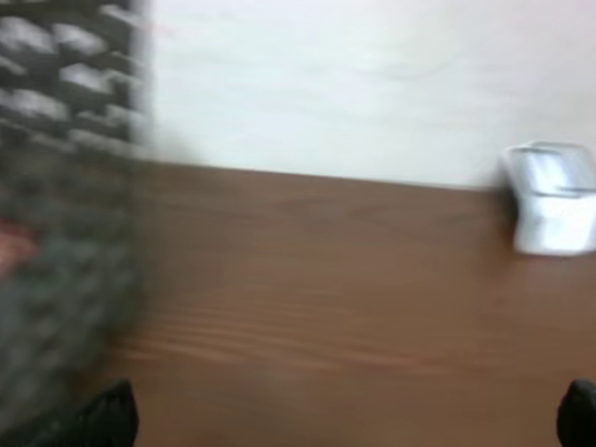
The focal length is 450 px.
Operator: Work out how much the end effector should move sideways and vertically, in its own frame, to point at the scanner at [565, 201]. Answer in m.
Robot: 0.230 metres right and 0.089 metres down
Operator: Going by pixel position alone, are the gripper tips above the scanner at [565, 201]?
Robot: no
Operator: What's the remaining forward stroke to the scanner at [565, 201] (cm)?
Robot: about 36.8 centimetres
